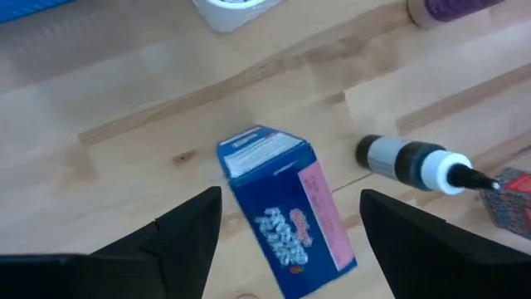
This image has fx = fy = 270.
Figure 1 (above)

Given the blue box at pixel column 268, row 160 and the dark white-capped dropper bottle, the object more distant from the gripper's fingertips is the dark white-capped dropper bottle.
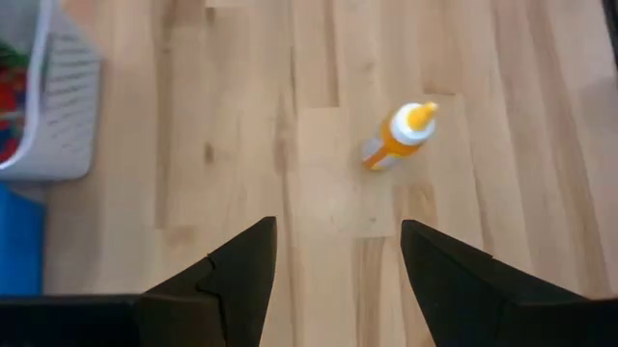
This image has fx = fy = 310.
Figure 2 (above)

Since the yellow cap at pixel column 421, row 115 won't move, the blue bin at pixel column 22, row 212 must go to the right in the image to meet it.
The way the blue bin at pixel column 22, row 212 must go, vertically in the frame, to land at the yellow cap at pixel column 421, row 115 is up.
